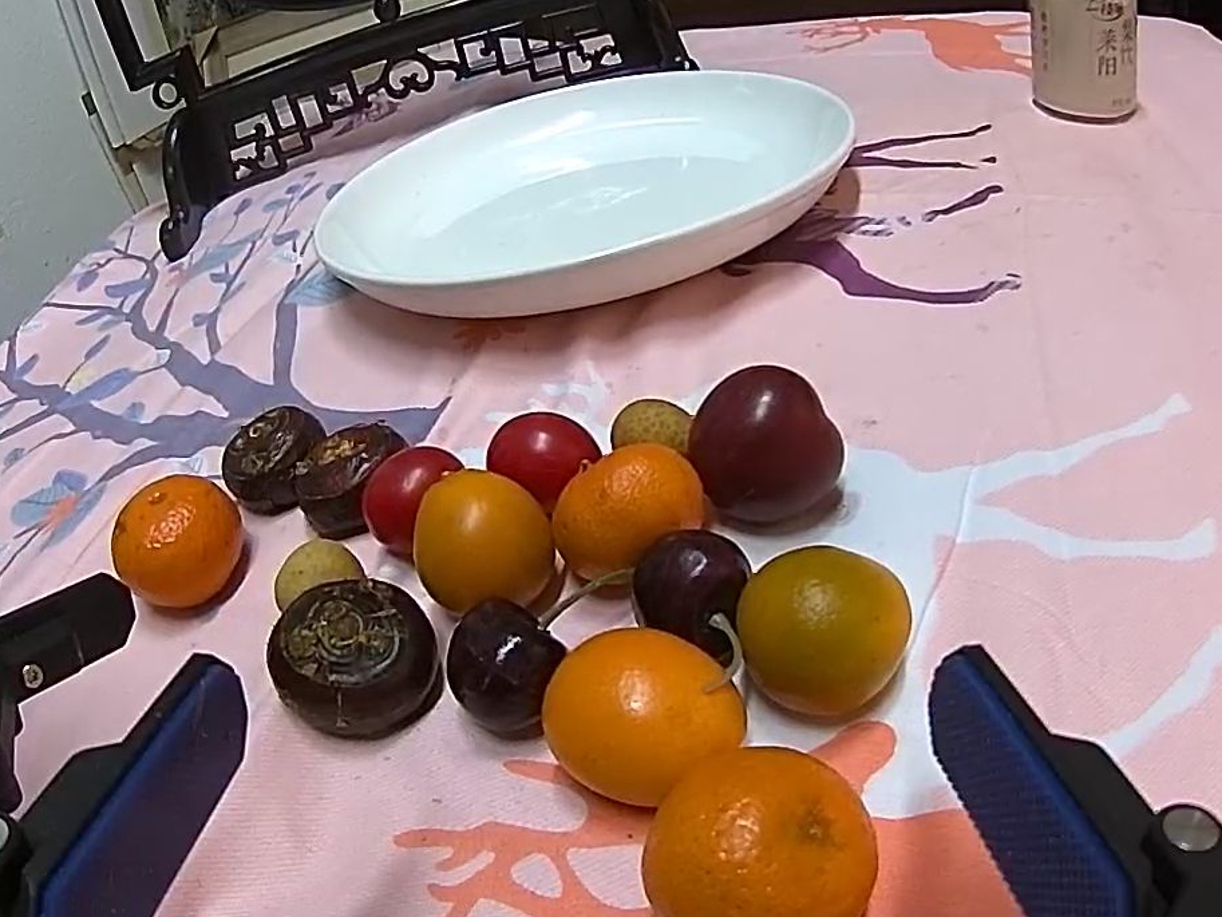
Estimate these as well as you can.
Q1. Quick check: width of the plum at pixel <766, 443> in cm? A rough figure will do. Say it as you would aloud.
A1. four centimetres

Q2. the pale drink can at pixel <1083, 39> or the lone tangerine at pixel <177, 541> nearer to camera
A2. the lone tangerine

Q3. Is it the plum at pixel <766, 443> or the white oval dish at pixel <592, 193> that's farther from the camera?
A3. the white oval dish

